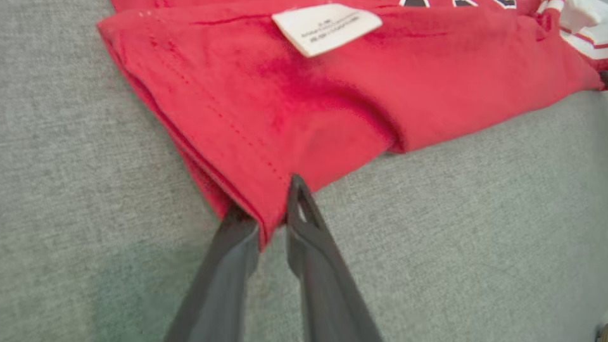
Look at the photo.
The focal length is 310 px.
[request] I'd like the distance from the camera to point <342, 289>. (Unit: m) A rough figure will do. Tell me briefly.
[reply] The camera is separated from point <342, 289> by 0.07 metres.
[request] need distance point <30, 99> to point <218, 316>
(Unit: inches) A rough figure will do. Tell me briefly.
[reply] Taking depth into account, point <30, 99> and point <218, 316> are 3 inches apart.
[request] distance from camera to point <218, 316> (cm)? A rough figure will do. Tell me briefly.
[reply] In this image, the depth of point <218, 316> is roughly 6 centimetres.
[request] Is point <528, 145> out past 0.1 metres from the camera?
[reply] yes
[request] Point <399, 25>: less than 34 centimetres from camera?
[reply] yes
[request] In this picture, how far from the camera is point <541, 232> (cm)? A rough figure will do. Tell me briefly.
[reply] The depth of point <541, 232> is 19 centimetres.
